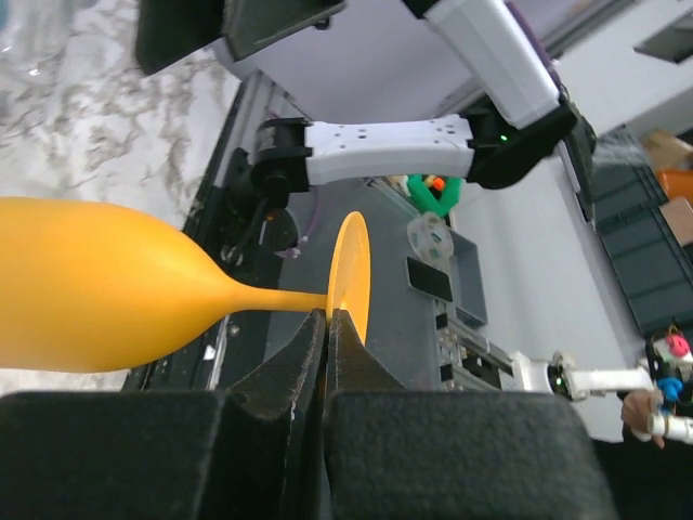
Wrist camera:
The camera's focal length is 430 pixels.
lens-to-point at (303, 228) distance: 67.7 cm
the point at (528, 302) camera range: 251.7 cm
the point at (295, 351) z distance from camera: 10.2 cm
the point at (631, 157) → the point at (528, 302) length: 97.1 cm
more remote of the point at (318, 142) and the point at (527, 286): The point at (527, 286)
